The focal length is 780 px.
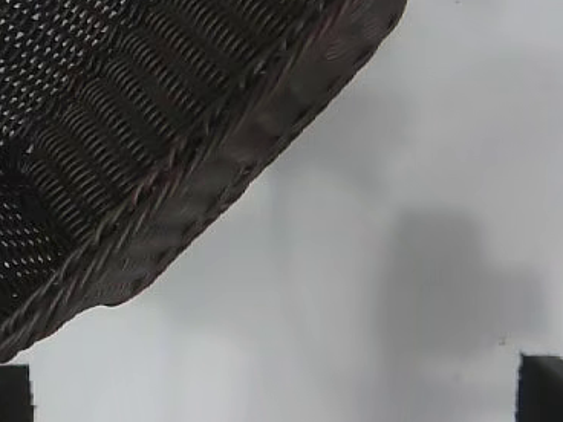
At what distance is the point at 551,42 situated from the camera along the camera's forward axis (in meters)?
0.357

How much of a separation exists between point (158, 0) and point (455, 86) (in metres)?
0.171

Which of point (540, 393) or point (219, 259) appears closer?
point (540, 393)

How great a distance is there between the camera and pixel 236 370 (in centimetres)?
36.6

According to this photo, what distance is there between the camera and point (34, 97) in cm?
42.8

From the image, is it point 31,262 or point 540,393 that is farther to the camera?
point 31,262

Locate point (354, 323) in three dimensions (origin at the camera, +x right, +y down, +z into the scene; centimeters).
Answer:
(3.2, 5.0, 35.1)

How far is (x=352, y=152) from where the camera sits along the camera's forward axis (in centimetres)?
37.9

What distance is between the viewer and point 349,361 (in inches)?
13.62

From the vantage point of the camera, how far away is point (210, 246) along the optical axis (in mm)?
392

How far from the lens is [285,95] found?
0.309 metres

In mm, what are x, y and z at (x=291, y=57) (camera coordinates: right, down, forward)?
(4, -57, 290)

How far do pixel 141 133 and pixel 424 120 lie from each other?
15.3cm

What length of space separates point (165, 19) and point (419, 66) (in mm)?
142

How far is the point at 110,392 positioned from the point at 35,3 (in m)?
0.201

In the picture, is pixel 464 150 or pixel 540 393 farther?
pixel 464 150

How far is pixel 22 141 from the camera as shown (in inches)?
17.29

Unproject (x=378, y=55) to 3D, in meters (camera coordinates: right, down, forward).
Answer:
(0.048, -0.077, 0.389)

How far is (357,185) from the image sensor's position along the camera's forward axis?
0.372 metres

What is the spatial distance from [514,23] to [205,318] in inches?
7.90
